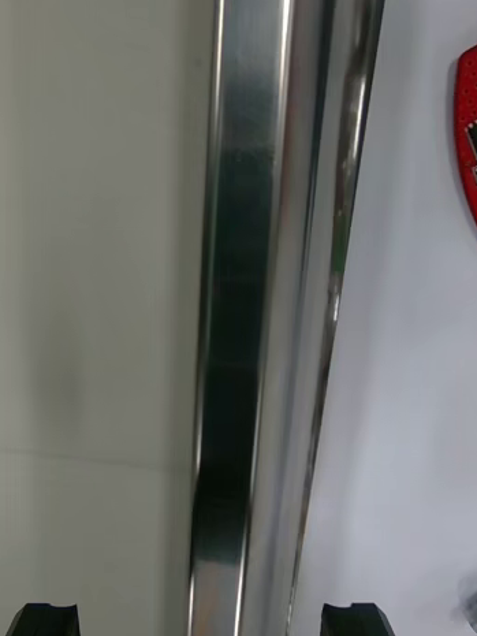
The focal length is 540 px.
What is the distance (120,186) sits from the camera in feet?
0.36

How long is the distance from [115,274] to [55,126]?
3.2 cm

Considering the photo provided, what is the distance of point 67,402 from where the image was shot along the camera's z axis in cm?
12.3

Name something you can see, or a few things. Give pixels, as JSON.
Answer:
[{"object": "metal tray", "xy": [249, 331]}]

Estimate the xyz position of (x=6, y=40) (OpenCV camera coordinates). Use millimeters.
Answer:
(-45, -54, 106)

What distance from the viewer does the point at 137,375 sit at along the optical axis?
0.12 metres

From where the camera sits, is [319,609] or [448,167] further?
[319,609]

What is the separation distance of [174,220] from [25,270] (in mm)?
35

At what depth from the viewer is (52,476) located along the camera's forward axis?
12.9cm

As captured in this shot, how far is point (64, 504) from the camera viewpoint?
0.13 metres

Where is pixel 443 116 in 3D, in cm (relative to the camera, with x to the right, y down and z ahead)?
(3.7, -3.7, 10.4)

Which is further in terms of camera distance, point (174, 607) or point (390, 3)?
point (174, 607)

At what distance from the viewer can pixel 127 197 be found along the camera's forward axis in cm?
11.1

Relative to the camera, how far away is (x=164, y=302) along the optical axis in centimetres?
11.6

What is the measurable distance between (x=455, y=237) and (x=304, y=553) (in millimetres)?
79

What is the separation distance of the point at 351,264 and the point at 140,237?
0.04 meters

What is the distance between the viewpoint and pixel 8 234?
0.12 meters
